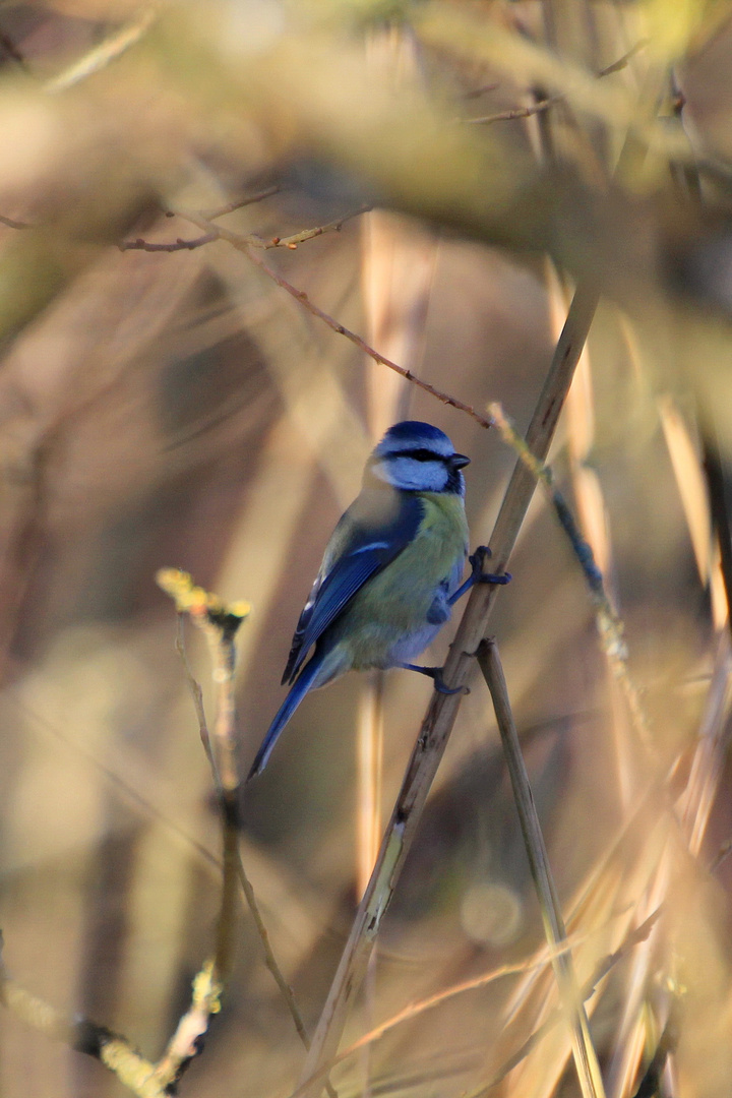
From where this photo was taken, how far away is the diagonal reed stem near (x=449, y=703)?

Its depth is about 37.2 centimeters.

